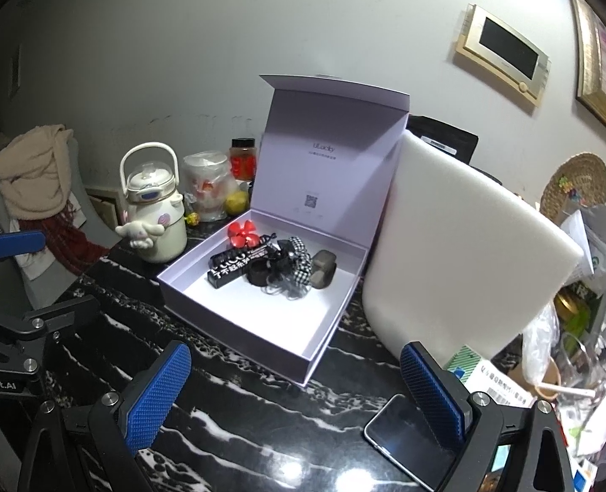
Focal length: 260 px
[request] how about the spot at pixel <187, 55>, is it farther than 20 cm from the camera
[1] No [2] Yes
[reply] 2
[request] What's the distance to the spot at pixel <486, 168> from the camera position?
[1] 17 cm [2] 48 cm [3] 29 cm
[reply] 2
[request] How far away does the spot at pixel <178, 84> sit from the point where this was shot?
[1] 57 cm [2] 13 cm [3] 27 cm [4] 120 cm
[reply] 1
[request] How far is the spot at pixel <431, 332> from where the picture was taken?
[1] 26 cm [2] 49 cm
[reply] 1
[request] Work out which of the spot at pixel <321, 193> and the spot at pixel <144, 350> is closer to the camera.
[1] the spot at pixel <321, 193> [2] the spot at pixel <144, 350>
[reply] 2
[request] From where this photo was taken, how far away is the spot at pixel <263, 207>?
[1] 22 cm [2] 44 cm [3] 88 cm [4] 176 cm
[reply] 2
